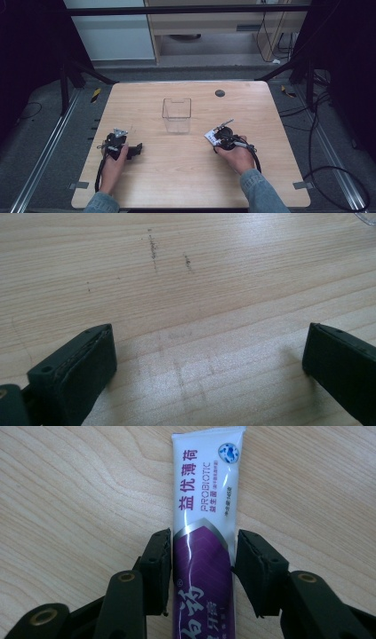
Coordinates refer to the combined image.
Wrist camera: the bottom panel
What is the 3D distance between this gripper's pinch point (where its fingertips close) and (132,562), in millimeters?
43

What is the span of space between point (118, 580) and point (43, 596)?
3.12 inches

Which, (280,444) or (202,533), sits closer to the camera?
(202,533)

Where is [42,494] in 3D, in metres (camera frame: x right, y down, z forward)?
(-0.092, -0.024, 0.121)

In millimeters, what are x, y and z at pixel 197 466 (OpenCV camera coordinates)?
(5, -36, 106)

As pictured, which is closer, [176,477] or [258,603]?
[258,603]

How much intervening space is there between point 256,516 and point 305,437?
67 millimetres

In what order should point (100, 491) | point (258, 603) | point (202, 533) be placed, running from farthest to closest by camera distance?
1. point (100, 491)
2. point (202, 533)
3. point (258, 603)

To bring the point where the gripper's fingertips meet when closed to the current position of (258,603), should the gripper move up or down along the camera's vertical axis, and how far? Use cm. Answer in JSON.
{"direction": "down", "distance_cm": 2.0}

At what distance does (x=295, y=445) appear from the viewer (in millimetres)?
129

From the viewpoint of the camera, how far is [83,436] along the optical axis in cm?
12.7

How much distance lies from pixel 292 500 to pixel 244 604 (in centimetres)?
7.2

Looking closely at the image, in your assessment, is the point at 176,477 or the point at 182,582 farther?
the point at 176,477

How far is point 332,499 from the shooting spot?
4.89 inches

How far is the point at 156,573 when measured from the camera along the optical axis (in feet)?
0.225

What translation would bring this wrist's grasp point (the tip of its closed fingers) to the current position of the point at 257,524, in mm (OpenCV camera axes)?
(35, -12, 8)

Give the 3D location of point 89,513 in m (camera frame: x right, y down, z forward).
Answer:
(-0.061, -0.012, 0.119)

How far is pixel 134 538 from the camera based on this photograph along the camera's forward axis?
118 millimetres

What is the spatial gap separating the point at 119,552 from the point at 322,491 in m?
0.135

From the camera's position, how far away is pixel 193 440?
0.374ft

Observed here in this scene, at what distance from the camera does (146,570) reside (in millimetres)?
69

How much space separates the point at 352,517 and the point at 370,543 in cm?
1.9

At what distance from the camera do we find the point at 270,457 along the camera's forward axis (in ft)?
0.419

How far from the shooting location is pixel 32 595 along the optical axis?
0.364 ft

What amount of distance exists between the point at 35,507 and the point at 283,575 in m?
0.141

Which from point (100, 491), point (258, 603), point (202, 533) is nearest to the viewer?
point (258, 603)

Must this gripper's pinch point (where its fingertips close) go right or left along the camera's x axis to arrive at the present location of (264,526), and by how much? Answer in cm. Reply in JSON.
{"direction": "right", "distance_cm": 3.9}
